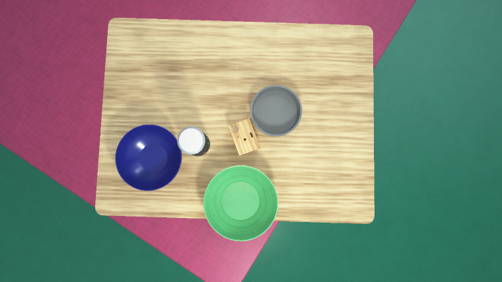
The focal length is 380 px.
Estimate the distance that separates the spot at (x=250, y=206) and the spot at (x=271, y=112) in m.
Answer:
About 0.212 m
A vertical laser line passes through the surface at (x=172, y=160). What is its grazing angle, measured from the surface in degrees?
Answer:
About 57°
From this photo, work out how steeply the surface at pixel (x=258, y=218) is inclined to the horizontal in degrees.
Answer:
About 48°
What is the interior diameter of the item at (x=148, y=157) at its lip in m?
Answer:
About 0.135 m
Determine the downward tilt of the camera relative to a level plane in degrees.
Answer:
About 86°
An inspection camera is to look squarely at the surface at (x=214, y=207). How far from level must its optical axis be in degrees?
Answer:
About 40°
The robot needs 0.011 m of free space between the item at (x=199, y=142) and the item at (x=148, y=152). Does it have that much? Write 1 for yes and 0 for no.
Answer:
0
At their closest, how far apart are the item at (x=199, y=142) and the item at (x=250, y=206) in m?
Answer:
About 0.052 m
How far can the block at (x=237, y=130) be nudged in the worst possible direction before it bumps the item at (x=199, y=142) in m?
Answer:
About 0.050 m
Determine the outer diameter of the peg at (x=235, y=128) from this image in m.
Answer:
About 0.015 m
